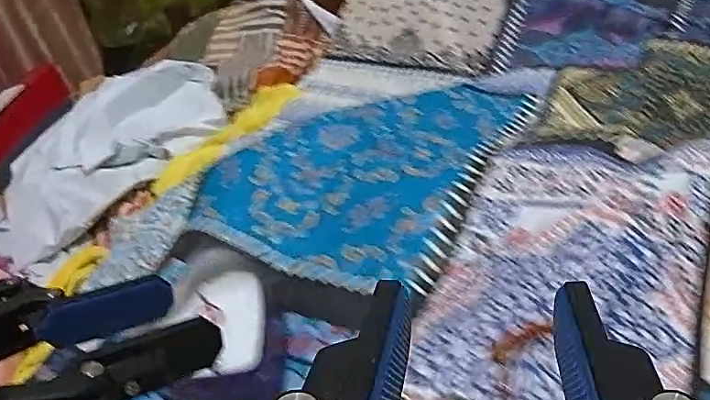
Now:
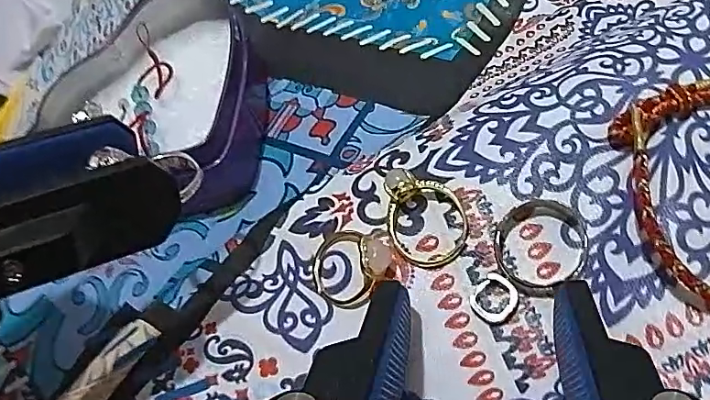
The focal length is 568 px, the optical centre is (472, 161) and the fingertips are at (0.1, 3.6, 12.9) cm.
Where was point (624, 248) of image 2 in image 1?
out of view
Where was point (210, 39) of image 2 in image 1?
[243, 289]
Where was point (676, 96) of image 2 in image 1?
[528, 331]
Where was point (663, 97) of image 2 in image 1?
[521, 332]
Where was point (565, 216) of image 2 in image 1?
out of view
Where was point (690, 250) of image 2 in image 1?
out of view
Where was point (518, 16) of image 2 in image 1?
[451, 262]
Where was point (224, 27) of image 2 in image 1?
[251, 278]
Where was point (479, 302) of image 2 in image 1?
out of view
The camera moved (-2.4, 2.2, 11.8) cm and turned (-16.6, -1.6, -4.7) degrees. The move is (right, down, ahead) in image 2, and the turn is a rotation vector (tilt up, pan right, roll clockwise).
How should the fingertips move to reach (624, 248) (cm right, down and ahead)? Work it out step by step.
In image 1: out of view, so can't triangulate
Estimated depth: about 12.7 cm
Right of the camera = (x - centre x) * depth / focal length = (624 - 472) * 12.7 / 568 = 3.4 cm
Down from the camera = (y - centre y) * depth / focal length = (248 - 161) * 12.7 / 568 = 1.9 cm
From the fingertips = (right, down, depth) - fingertips = (3.4, 1.9, 12.7) - (0.1, 3.6, 12.9) = (3.3, -1.7, -0.2) cm
Is that point where the fingertips would close? maybe
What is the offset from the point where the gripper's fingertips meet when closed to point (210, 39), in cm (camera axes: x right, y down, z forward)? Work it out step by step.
In image 1: (243, 289)
Lens distortion: too large to triangulate
Estimated depth: about 21.7 cm
Right of the camera: about -11.1 cm
Down from the camera: about -5.1 cm
From the fingertips = (right, down, depth) - fingertips = (-11.1, -5.1, 21.7) - (0.1, 3.6, 12.9) = (-11.2, -8.7, 8.8) cm
Is that point where the fingertips would close? no
